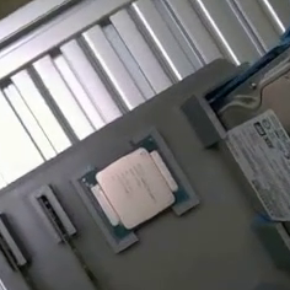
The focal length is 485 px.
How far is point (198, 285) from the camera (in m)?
0.322
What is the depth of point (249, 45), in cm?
33.4
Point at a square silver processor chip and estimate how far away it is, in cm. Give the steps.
Pixel: (135, 187)
Edges: (102, 207), (166, 170)
Apparent span = √((166 - 102)² + (207 - 170)²) = 74 px
True span ≈ 4.7 cm
Distance from the camera = focal length × true span / apparent span = 485 × 4.7 / 74 = 30.8 cm
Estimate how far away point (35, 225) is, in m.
0.321
